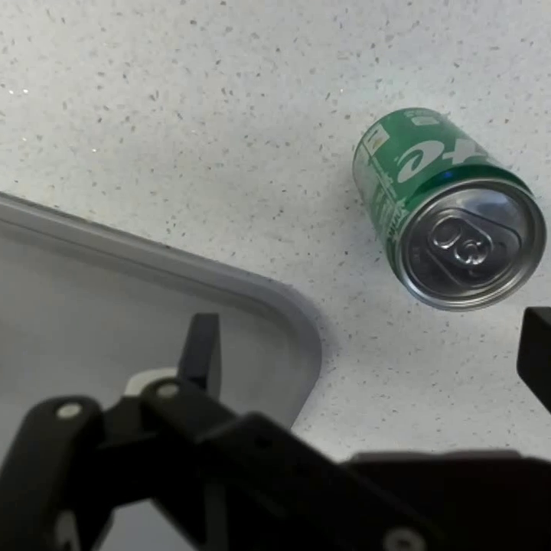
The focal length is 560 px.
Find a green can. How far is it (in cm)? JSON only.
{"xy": [455, 215], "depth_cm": 19.6}
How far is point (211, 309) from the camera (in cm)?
32.5
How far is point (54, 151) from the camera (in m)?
0.286
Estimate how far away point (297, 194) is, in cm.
29.9
